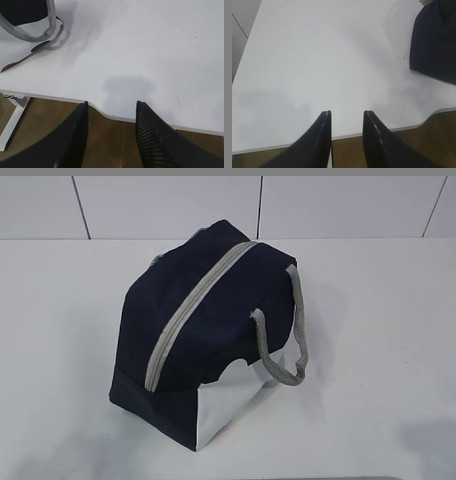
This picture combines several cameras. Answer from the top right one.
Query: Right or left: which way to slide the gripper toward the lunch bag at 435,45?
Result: right
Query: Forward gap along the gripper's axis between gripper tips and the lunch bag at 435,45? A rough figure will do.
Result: 10 in
